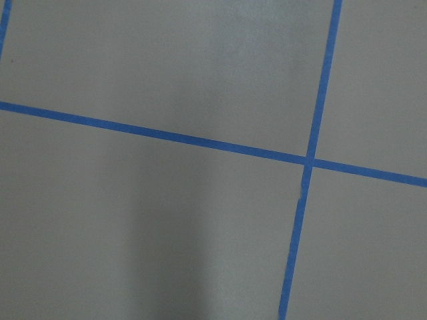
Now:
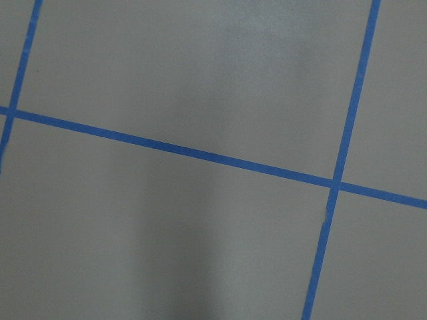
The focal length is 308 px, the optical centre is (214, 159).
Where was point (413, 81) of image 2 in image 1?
[381, 58]
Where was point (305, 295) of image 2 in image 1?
[283, 271]
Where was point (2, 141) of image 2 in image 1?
out of view
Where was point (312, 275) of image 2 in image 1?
[290, 252]
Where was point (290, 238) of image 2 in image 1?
[267, 216]
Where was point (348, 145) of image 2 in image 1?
[320, 123]
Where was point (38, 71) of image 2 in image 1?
[13, 61]
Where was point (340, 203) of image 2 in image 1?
[314, 180]
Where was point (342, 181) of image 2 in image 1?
[315, 157]
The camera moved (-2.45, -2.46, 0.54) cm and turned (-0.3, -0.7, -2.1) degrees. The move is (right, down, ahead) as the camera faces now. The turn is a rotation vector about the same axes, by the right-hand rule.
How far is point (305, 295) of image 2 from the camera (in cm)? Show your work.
Same point in image 1: (283, 271)
Lens distortion: small
Without the rotation = (283, 271) rotated by (0.3, 0.7, 2.1) degrees = (283, 272)
Shift in y = 272 - 295 = -23 px
Pixels from centre = 272 - 159 = 113 px
Depth = (focal length · move down - pixels from centre · move ahead) / shift = (308 · (-2.46) - 113 · 0.54) / (-23) = (-757.68 - 61.02) / (-23) = -818.7 / (-23) = 35.6 cm
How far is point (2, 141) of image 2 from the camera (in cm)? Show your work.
Same point in image 1: out of view, so can't triangulate
Depth by eye ≈ 37.7 cm
